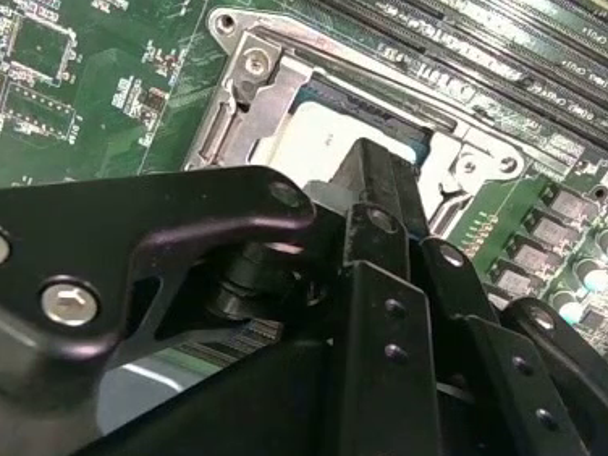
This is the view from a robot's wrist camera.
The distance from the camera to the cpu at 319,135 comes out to 18.9cm.
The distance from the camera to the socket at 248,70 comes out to 18.2cm.
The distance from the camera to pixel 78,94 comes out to 19.4cm.
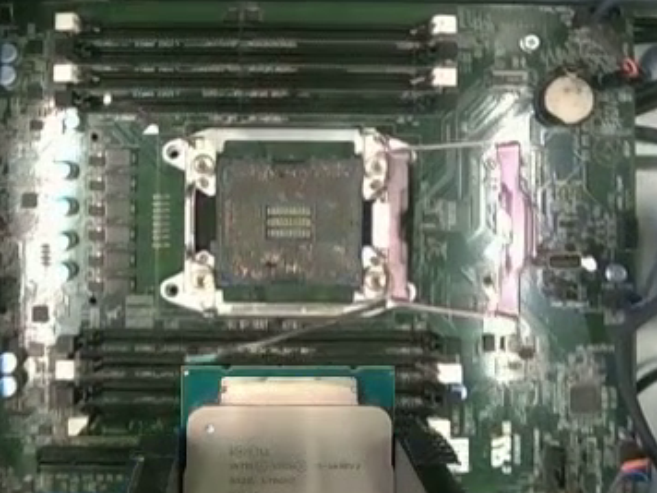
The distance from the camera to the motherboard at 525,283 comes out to 31.4cm.
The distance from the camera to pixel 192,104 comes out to 29.2cm.
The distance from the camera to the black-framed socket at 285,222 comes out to 29.7cm.
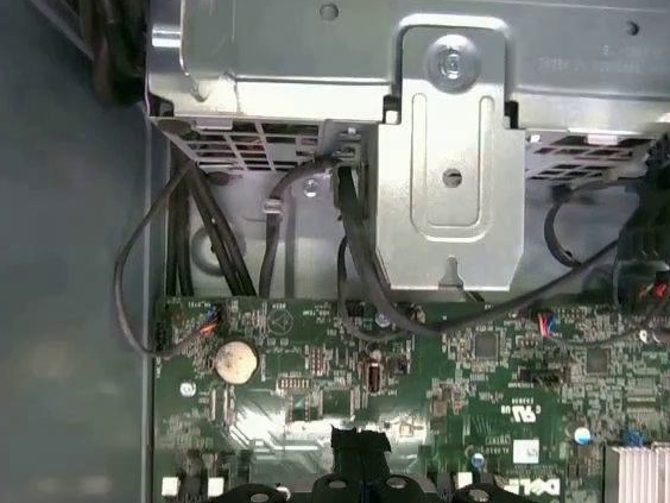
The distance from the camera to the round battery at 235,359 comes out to 22.4cm.
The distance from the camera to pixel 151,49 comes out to 15.0cm.
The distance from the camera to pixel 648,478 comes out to 23.1cm.
